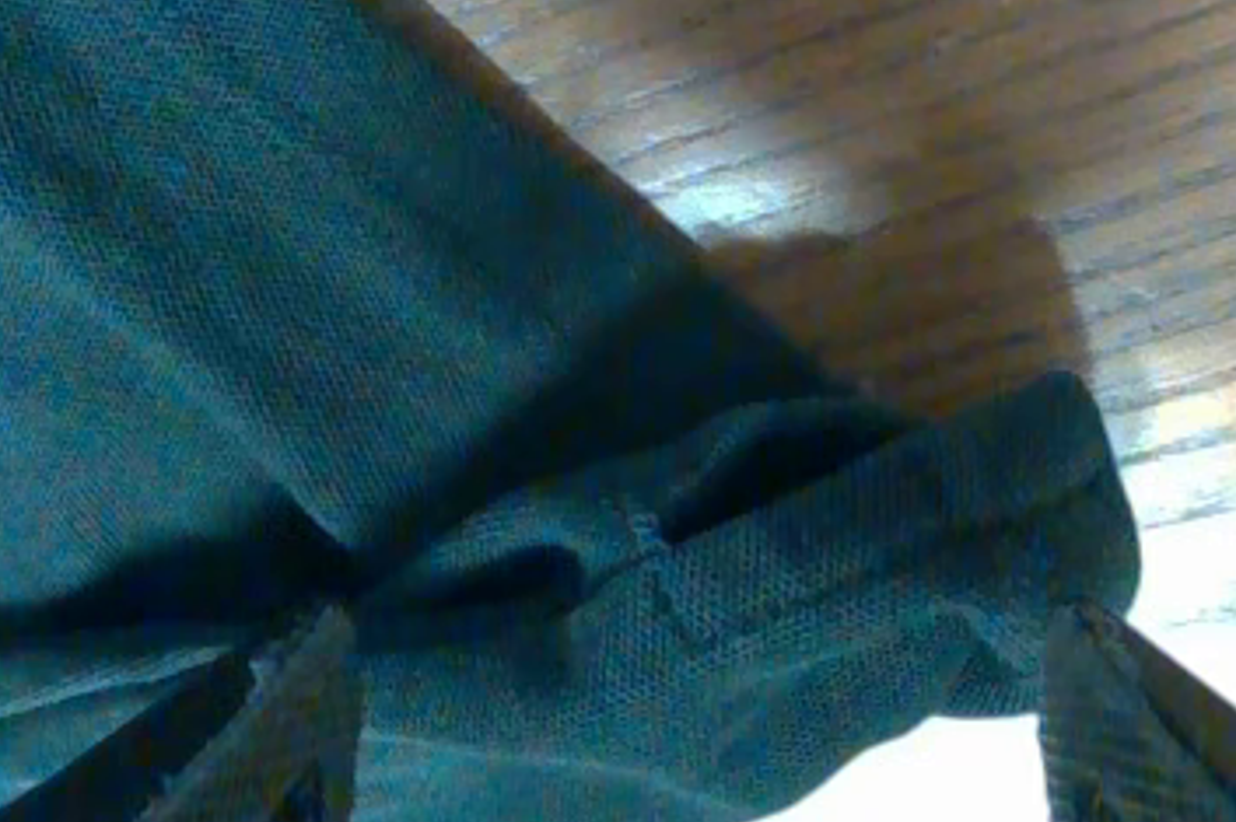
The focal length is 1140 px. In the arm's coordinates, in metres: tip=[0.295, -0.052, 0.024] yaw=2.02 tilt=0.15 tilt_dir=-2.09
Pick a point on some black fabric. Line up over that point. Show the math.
Black fabric: pixel (131, 334)
Going straight down, the gripper lands at: (713, 576)
Error right in the picture ~ -0.067 m
Error up in the picture ~ 0.017 m
Picture right, in the arm's axes = (cos(yaw), sin(yaw)) = (cos(2.02), sin(2.02)) = (-0.434, 0.901)
Picture up, in the arm's axes = (-sin(yaw), cos(yaw)) = (-0.901, -0.434)
Move = error right * picture right + error up * picture up = -0.067 * (-0.434, 0.901) + 0.017 * (-0.901, -0.434) = (0.014, -0.068) m
Target = tip + move = (0.295, -0.052) + (0.014, -0.068) = (0.309, -0.120) m
Distance to move = sqrt(0.014**2 + (-0.068)**2) = 0.069 m
Lined up before the move (within 0.02 m)? 0.069 >= 0.02, so no
